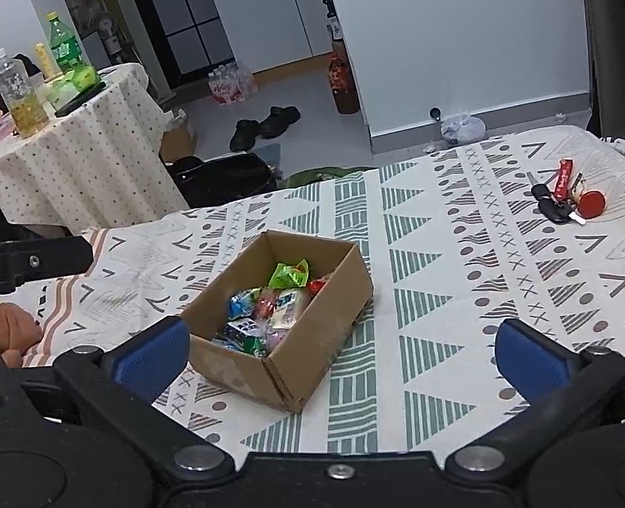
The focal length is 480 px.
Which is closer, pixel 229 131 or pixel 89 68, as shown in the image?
pixel 89 68

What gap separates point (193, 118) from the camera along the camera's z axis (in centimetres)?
279.9

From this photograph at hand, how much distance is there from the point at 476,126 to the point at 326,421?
1421mm

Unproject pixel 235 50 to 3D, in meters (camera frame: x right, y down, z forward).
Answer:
(-0.500, -1.270, 2.794)

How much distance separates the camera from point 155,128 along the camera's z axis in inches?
48.37

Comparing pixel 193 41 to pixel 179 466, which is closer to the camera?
pixel 179 466

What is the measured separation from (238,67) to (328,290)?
2.58 metres

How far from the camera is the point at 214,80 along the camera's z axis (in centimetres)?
271.1

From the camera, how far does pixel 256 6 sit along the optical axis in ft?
8.53

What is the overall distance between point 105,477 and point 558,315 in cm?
54.6

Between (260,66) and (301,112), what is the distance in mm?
743

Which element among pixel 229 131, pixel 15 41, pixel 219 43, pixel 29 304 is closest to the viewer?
pixel 29 304

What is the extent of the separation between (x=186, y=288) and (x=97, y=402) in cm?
73.9

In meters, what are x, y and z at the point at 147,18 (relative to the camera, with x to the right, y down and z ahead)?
(-1.275, -1.733, 3.127)

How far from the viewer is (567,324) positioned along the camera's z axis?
486 millimetres

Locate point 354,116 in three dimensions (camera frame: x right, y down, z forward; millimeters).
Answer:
(194, -633, 2134)

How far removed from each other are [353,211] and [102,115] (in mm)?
687

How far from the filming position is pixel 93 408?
0.234 feet

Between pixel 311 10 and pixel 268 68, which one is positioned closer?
pixel 311 10

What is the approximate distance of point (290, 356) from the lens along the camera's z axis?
484 mm

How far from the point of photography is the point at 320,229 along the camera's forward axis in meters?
0.79

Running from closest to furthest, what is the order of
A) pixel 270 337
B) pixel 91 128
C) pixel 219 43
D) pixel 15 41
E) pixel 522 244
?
1. pixel 270 337
2. pixel 522 244
3. pixel 91 128
4. pixel 15 41
5. pixel 219 43

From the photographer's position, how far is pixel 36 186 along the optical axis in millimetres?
1030
